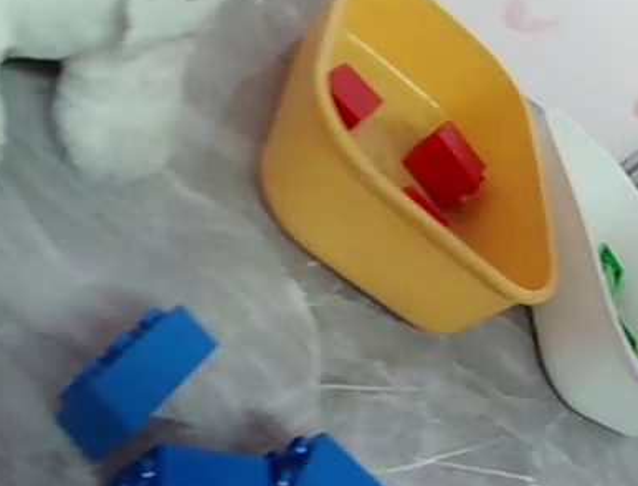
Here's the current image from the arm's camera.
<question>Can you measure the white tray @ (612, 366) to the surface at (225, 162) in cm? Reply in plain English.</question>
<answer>About 24.8cm.</answer>
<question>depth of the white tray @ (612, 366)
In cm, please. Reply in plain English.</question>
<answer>37.8cm or so.</answer>
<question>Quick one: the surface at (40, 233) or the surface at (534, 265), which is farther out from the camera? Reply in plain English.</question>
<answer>I think the surface at (534, 265).</answer>
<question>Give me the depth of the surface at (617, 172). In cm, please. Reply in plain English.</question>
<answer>Roughly 56.3cm.</answer>
